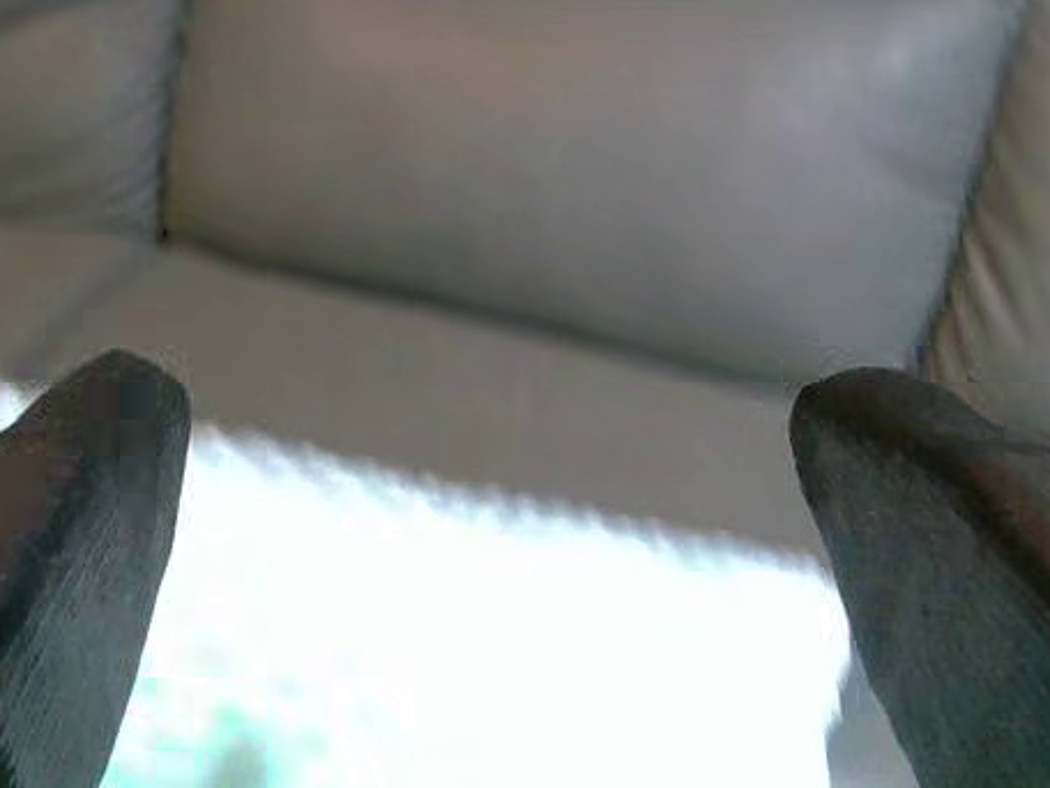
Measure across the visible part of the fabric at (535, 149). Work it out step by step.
True size ~ 59.7 cm
Edges: (177, 119), (966, 186)
Size in the image = sqrt((966 - 177)**2 + (186 - 119)**2) = 792 px
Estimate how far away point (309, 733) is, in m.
0.292
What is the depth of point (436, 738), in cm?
29.1
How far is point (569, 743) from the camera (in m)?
0.292
